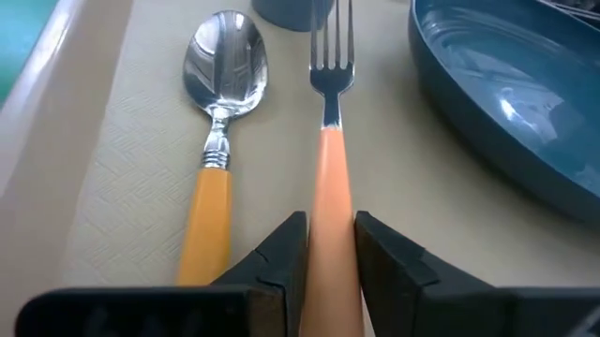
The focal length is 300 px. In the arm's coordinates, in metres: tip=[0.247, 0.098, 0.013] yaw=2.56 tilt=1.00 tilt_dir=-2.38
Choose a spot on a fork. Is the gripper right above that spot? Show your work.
Fork: at (330, 84)
Spot straight below the gripper: (330, 224)
Gap right in the image: about 0.003 m
Gap up in the image: about 0.072 m
Image right, in the arm's axes = (cos(yaw), sin(yaw)) = (cos(2.56), sin(2.56)) = (-0.836, 0.549)
Image up, in the arm's axes = (-sin(yaw), cos(yaw)) = (-0.549, -0.836)
Move = gap right * image right + gap up * image up = 0.003 * (-0.836, 0.549) + 0.072 * (-0.549, -0.836) = (-0.042, -0.059) m
New position = tip + move = (0.247, 0.098) + (-0.042, -0.059) = (0.205, 0.039) m
Distance to move = sqrt((-0.042)^2 + (-0.059)^2) = 0.072 m
Lined up (within 0.02 m)? 0.072 >= 0.02, so no
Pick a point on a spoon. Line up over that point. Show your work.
Spoon: at (220, 140)
Spot straight below the gripper: (330, 224)
Gap right in the image: about -0.043 m
Gap up in the image: about 0.042 m
Image right, in the arm's axes = (cos(yaw), sin(yaw)) = (cos(2.56), sin(2.56)) = (-0.836, 0.549)
Image up, in the arm's axes = (-sin(yaw), cos(yaw)) = (-0.549, -0.836)
Move = gap right * image right + gap up * image up = -0.043 * (-0.836, 0.549) + 0.042 * (-0.549, -0.836) = (0.013, -0.059) m
New position = tip + move = (0.247, 0.098) + (0.013, -0.059) = (0.260, 0.039) m
Distance to move = sqrt(0.013^2 + (-0.059)^2) = 0.060 m
Lined up to begin with (within 0.02 m)? 0.060 >= 0.02, so no
